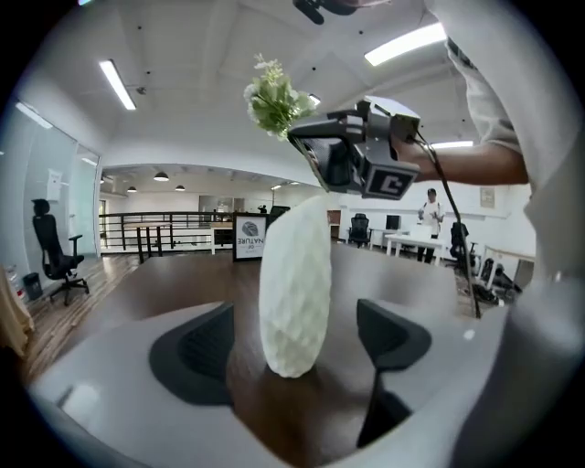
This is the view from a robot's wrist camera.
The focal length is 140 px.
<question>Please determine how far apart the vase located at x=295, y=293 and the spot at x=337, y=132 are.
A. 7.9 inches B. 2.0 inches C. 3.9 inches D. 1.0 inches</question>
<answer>A. 7.9 inches</answer>
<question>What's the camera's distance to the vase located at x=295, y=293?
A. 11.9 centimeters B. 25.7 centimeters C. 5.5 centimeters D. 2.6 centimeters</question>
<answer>A. 11.9 centimeters</answer>
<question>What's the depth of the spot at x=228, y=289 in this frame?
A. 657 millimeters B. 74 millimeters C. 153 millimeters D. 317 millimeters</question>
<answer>D. 317 millimeters</answer>
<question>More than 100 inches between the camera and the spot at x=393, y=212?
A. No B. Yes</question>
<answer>B. Yes</answer>
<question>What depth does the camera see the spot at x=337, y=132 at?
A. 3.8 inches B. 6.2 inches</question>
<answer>B. 6.2 inches</answer>
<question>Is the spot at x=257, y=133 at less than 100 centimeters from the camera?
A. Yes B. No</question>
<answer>B. No</answer>
